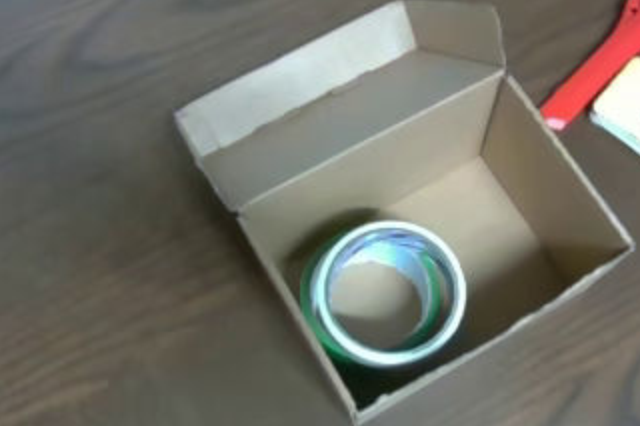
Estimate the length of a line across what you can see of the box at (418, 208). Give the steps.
Actual size ~ 26.2 cm
Edges: (318, 41), (498, 341)
Apparent size = sqrt((498 - 318)**2 + (341 - 41)**2) = 350 px
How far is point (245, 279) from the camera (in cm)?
47.8
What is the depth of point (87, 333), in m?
0.468
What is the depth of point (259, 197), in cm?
38.7
